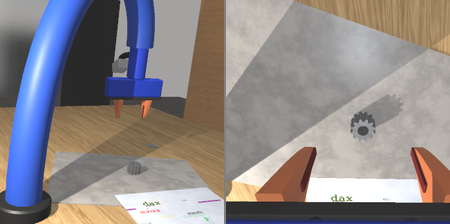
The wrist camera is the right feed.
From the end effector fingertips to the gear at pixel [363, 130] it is 11.7 cm.
